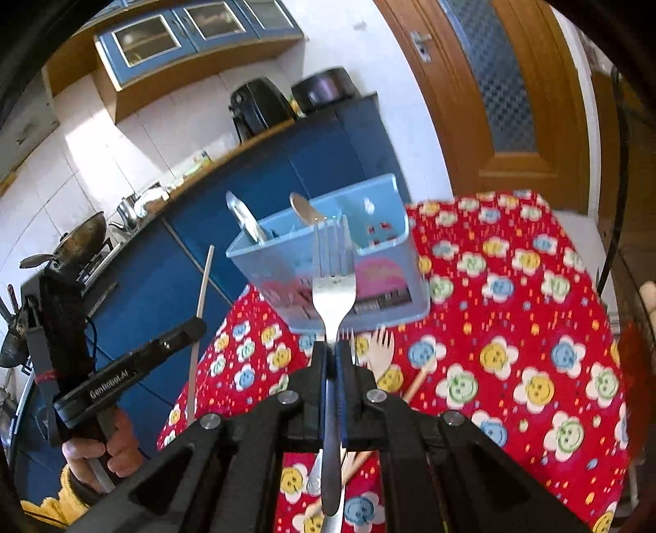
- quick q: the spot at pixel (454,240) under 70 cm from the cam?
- Yes.
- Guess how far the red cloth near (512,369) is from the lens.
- 17.1 cm.
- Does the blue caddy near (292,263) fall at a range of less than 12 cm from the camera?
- No.
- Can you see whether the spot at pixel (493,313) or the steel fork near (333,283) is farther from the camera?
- The spot at pixel (493,313).
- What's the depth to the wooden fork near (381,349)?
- 25.4 cm.
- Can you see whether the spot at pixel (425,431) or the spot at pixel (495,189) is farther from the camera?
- The spot at pixel (495,189).
